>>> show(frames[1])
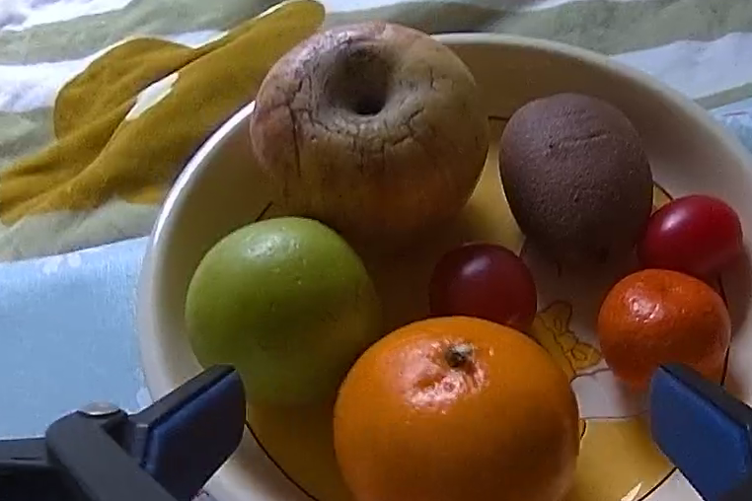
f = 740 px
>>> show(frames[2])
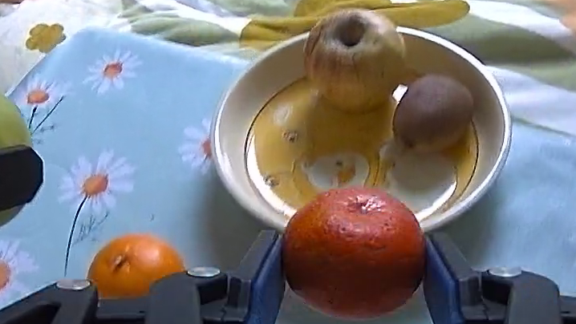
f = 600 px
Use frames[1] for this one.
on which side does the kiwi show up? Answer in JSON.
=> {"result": "right"}
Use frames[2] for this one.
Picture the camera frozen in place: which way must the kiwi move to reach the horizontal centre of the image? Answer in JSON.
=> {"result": "left"}
